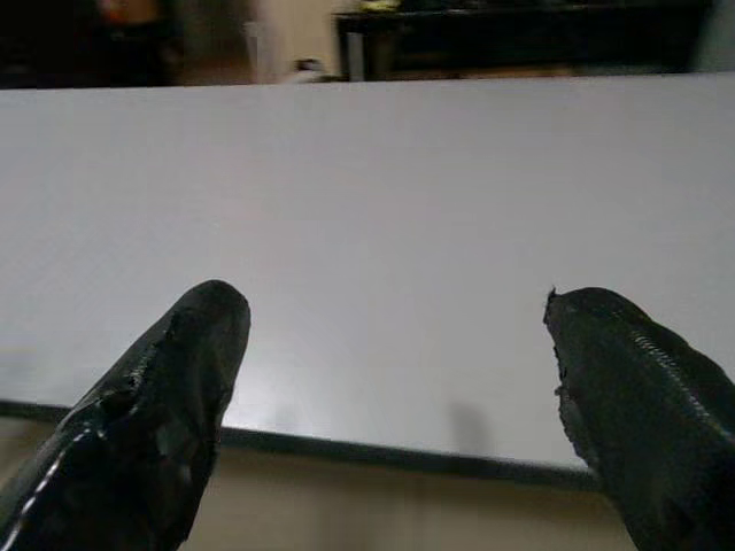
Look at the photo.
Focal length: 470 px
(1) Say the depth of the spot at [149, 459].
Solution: The image puts the spot at [149, 459] at a depth of 6.3 centimetres.
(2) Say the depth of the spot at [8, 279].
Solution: The image puts the spot at [8, 279] at a depth of 30.2 centimetres.
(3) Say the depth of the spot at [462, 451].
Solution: The image puts the spot at [462, 451] at a depth of 18.8 centimetres.
